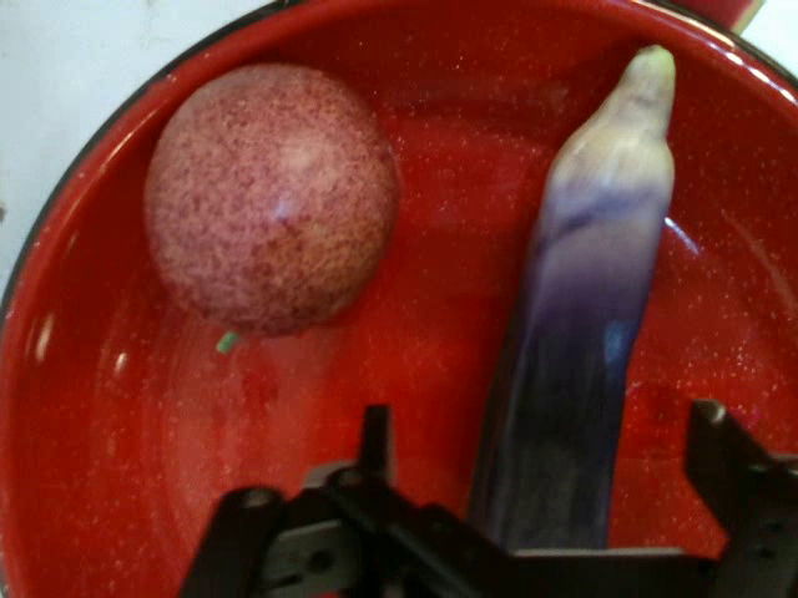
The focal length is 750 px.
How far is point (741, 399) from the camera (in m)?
0.213
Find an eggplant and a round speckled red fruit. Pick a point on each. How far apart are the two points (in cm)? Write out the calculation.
Eggplant: pixel (574, 361), depth: about 18.4 cm
Round speckled red fruit: pixel (268, 199), depth: about 16.6 cm
Offset in the image plane: about 8.0 cm
Depth offset = 18.4 - 16.6 = 1.8 cm
Distance = sqrt(offset in the image plane^2 + depth offset^2) = sqrt(8.0^2 + 1.8^2) = 8.2 cm
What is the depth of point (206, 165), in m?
0.169
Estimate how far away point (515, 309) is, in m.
0.194
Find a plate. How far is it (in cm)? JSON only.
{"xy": [100, 474], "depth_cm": 22.0}
